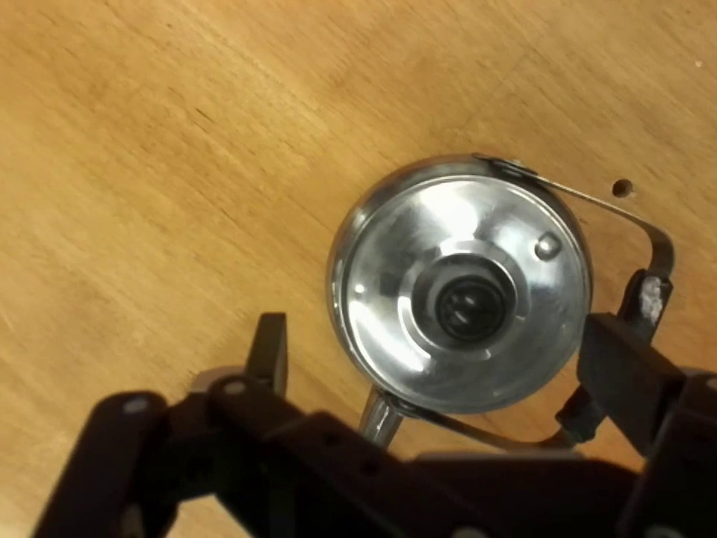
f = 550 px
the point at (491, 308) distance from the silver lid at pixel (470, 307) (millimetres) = 8
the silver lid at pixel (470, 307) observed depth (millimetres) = 218
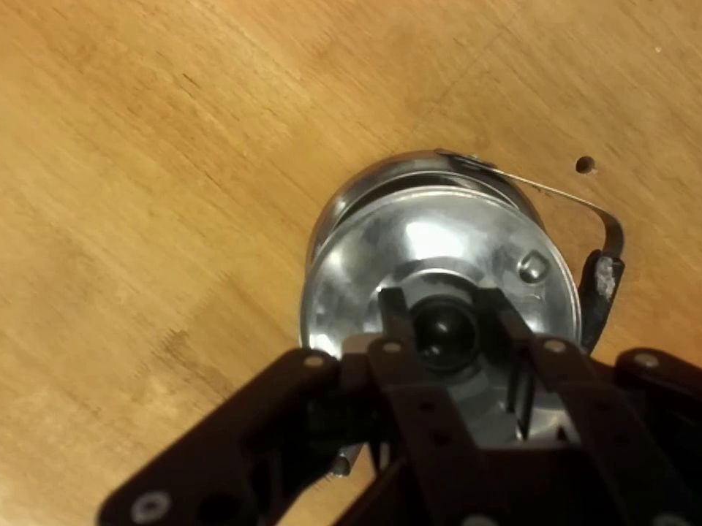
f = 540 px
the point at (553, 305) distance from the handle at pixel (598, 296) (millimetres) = 57
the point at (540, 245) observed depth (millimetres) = 182
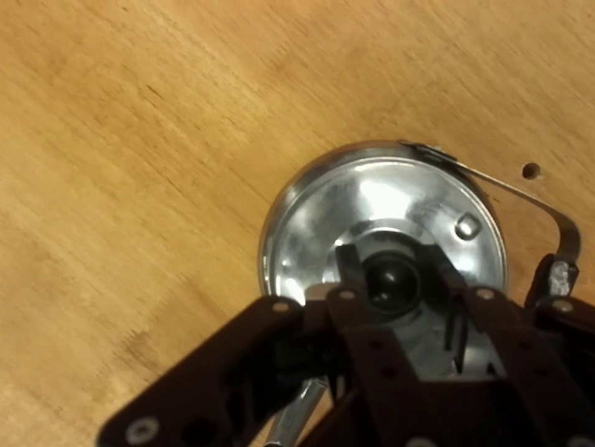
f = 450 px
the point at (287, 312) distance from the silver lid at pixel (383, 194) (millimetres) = 86
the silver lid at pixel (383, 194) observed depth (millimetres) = 186
